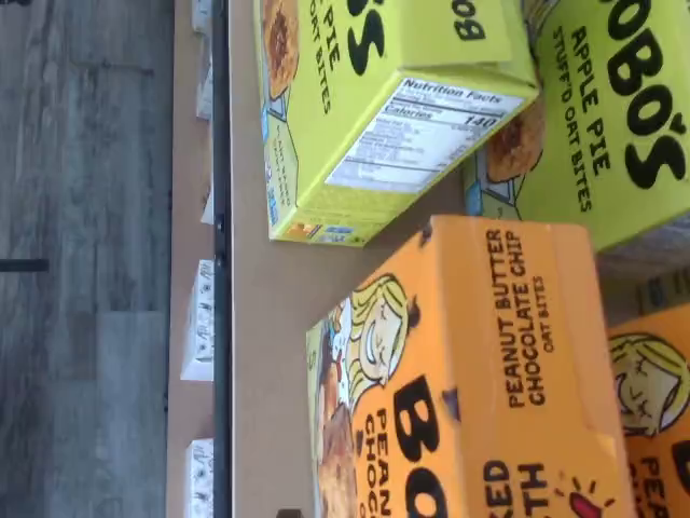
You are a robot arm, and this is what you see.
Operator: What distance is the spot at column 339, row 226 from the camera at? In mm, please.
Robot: Somewhere near 298mm.
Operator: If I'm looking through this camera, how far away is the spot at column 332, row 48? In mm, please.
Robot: 231mm.
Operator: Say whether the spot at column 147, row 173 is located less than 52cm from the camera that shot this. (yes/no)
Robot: no
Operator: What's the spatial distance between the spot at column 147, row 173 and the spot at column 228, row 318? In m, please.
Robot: Best guess: 0.821m.
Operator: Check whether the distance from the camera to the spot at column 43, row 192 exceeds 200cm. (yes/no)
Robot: no
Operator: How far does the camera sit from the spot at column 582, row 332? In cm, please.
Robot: Roughly 17.1cm from the viewpoint.
